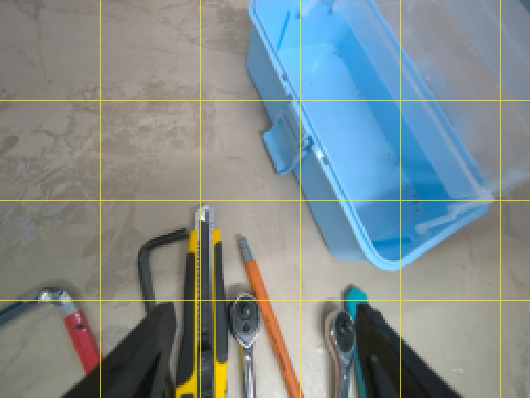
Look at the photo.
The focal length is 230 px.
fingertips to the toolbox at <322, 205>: 146 mm.
